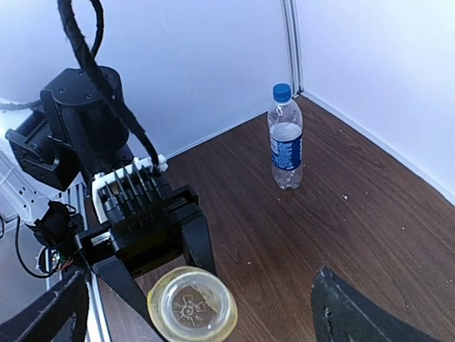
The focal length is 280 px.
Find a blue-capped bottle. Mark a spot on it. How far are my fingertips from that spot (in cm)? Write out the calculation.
Where the fingertips would meet: pixel (200, 291), depth ≈ 9.2 cm
Blue-capped bottle: pixel (285, 117), depth ≈ 46.4 cm
Forward = object depth − fingertip depth = 46.4 − 9.2 = 37.2 cm
Right of the fingertips ≈ 15.0 cm
Down from the fingertips ≈ -9.3 cm
Distance = √(forward² + right² + down²) = √(37.2² + 15.0² + (-9.3)²) = 41.2 cm
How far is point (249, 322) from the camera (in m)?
0.385
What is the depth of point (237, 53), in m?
0.737
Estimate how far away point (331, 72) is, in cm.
69.3
